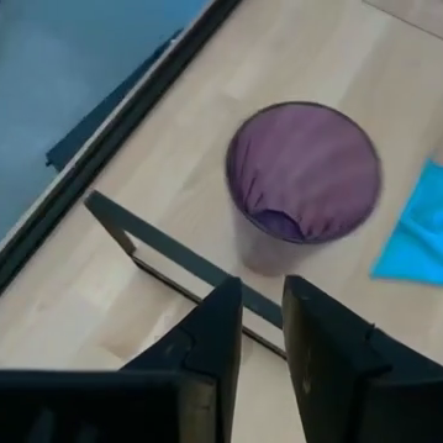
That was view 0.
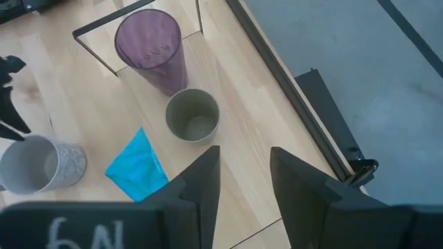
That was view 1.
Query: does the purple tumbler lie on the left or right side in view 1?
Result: left
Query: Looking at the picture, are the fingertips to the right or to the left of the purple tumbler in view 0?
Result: left
